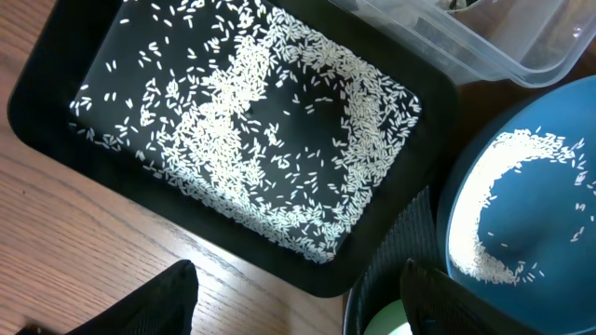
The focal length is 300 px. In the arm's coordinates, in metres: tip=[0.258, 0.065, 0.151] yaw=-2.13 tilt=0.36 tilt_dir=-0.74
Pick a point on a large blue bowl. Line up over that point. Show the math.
Large blue bowl: pixel (533, 219)
Spot straight below the gripper: (286, 188)
Gap right in the picture ≈ 0.218 m
Gap up in the picture ≈ -0.025 m
Picture right, in the arm's axes = (cos(yaw), sin(yaw)) = (cos(-2.13), sin(-2.13)) = (-0.531, -0.848)
Picture up, in the arm's axes = (-sin(yaw), cos(yaw)) = (0.848, -0.531)
Move = gap right · picture right + gap up · picture up = 0.218 · (-0.531, -0.848) + (-0.025) · (0.848, -0.531) = (-0.137, -0.172) m
Target = tip + move = (0.258, 0.065) + (-0.137, -0.172) = (0.121, -0.107) m
Length of the move = √((-0.137)² + (-0.172)²) = 0.220 m
Lined up before moving (within 0.02 m)? 0.220 ≥ 0.02, so no
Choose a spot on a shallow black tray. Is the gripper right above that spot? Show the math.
Shallow black tray: pixel (77, 26)
Spot straight below the gripper: (286, 188)
Gap right in the picture ≈ -0.150 m
Gap up in the picture ≈ 0.119 m
Picture right, in the arm's axes = (cos(yaw), sin(yaw)) = (cos(-2.13), sin(-2.13)) = (-0.531, -0.848)
Picture up, in the arm's axes = (-sin(yaw), cos(yaw)) = (0.848, -0.531)
Move = gap right · picture right + gap up · picture up = -0.150 · (-0.531, -0.848) + 0.119 · (0.848, -0.531) = (0.181, 0.064) m
Target = tip + move = (0.258, 0.065) + (0.181, 0.064) = (0.439, 0.129) m
Length of the move = √(0.181² + 0.064²) = 0.192 m
Lined up (within 0.02 m)? 0.192 ≥ 0.02, so no
